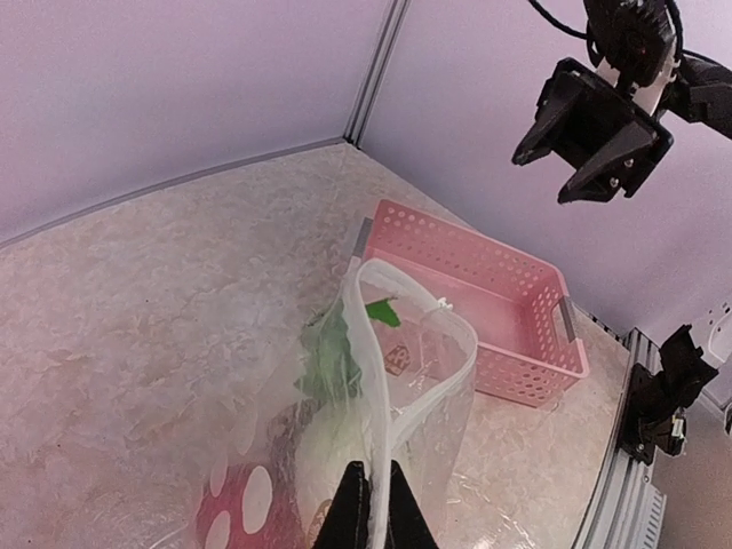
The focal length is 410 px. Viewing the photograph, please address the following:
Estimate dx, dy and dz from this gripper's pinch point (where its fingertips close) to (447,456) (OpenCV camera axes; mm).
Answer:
(79, 130, 277)

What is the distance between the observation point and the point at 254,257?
49.8 cm

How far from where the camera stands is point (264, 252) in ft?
1.68

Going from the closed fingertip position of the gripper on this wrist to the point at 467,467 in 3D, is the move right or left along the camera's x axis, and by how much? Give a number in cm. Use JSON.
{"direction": "right", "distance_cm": 10.0}

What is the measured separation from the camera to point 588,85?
21.9 cm

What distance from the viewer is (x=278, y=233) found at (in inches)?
21.52

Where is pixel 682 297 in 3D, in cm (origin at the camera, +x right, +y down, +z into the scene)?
(58.3, 4.1, 59.0)

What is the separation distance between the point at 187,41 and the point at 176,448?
1.650 feet

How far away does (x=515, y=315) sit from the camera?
22.51 inches

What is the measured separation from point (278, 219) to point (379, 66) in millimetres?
448

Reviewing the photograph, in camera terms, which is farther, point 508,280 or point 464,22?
point 464,22

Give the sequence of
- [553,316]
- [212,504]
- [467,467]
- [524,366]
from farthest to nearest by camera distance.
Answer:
[553,316], [524,366], [467,467], [212,504]

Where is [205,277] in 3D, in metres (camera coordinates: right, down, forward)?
(-0.189, 0.002, 0.449)

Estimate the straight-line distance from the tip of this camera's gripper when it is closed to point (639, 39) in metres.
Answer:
0.25

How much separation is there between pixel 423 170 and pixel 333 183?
240 millimetres

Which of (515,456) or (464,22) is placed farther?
(464,22)

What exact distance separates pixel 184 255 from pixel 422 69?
0.59m

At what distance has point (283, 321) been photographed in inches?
17.32

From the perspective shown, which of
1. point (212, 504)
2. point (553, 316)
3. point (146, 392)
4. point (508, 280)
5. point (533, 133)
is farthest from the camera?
point (508, 280)

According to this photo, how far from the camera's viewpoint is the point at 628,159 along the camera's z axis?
212 millimetres

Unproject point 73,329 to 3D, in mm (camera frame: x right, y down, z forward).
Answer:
(-303, 56, 339)

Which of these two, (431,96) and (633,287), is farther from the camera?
(431,96)

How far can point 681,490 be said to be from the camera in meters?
0.40

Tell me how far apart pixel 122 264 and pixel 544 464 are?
54.3cm

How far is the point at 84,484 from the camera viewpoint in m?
0.24

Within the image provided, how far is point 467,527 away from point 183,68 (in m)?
0.66

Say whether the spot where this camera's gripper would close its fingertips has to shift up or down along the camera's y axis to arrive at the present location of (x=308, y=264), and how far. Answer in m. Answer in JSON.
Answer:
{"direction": "up", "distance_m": 0.065}
